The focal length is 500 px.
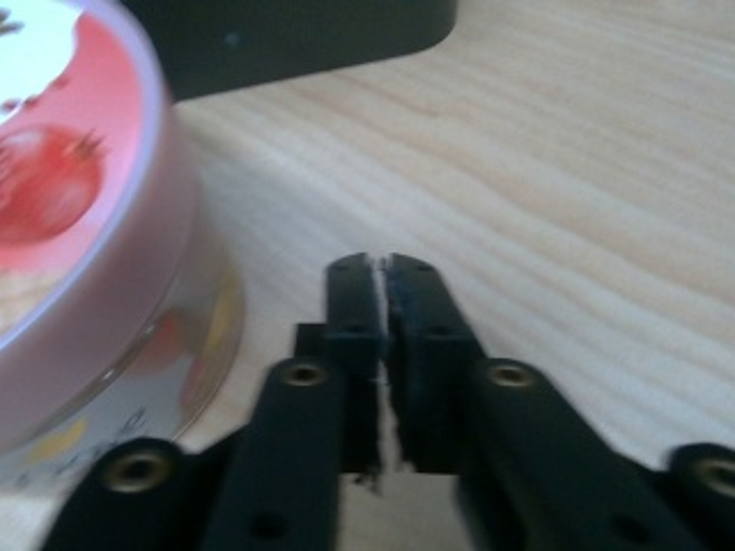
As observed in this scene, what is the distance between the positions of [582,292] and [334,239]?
7.1 centimetres

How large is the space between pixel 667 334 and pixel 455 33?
128mm

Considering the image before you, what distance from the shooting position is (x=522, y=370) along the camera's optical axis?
75 millimetres

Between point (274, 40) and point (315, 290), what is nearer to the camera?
point (315, 290)

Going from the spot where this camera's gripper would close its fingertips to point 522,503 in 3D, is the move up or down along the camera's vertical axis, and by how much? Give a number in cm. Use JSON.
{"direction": "down", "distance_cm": 1.7}

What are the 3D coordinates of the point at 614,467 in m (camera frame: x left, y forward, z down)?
(-0.027, 0.057, 0.021)

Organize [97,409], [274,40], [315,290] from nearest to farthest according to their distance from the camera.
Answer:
[97,409], [315,290], [274,40]

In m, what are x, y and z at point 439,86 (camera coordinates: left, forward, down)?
(-0.025, 0.178, -0.067)

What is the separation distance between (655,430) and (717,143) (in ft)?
0.324

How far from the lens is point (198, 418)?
109 millimetres

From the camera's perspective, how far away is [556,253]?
14.8 centimetres

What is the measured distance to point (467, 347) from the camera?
0.258 feet

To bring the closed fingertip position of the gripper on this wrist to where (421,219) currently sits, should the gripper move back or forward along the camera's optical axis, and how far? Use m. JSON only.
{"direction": "forward", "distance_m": 0.040}

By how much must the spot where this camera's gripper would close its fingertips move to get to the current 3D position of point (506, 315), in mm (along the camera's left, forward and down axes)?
(-38, 26, 2)

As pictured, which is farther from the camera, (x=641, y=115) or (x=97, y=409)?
(x=641, y=115)

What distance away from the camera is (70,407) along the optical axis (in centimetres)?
8.0

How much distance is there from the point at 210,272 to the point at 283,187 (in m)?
0.070

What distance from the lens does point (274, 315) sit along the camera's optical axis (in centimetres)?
13.7

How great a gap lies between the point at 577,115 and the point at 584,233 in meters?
0.046

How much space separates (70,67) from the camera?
0.083 m

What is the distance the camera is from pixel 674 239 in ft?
0.495

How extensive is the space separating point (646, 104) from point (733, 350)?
0.086 metres

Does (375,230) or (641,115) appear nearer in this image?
(375,230)

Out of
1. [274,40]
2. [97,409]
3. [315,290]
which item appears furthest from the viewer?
[274,40]

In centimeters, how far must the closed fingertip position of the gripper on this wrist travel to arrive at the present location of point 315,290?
3.2

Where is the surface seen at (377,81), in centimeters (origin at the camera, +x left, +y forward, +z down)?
(-0.3, 17.9, -6.9)

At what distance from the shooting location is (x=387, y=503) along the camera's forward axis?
0.116 m
